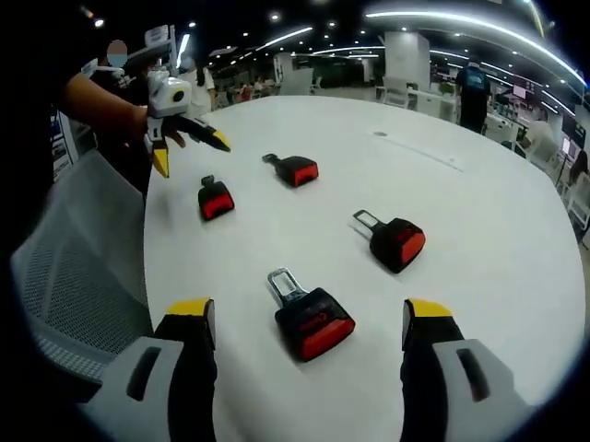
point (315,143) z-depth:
0.482 m
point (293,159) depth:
0.332 m
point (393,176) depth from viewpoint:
0.324 m
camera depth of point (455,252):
0.183 m
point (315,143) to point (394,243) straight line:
0.383 m
